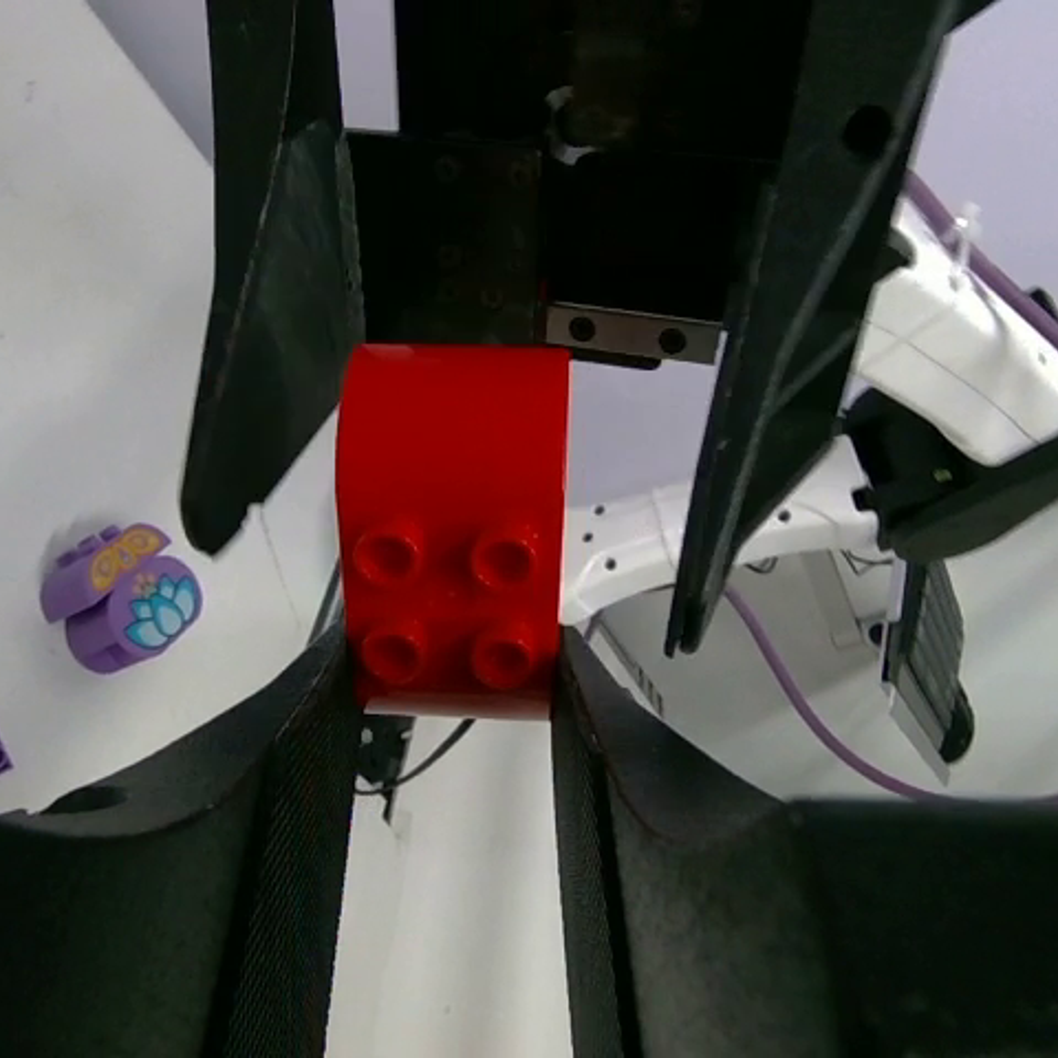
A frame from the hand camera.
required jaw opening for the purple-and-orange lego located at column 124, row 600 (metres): 0.060
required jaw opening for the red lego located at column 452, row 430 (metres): 0.029
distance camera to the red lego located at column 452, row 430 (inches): 4.4
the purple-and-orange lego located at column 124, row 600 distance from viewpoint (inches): 15.6
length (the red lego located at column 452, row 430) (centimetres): 5.3
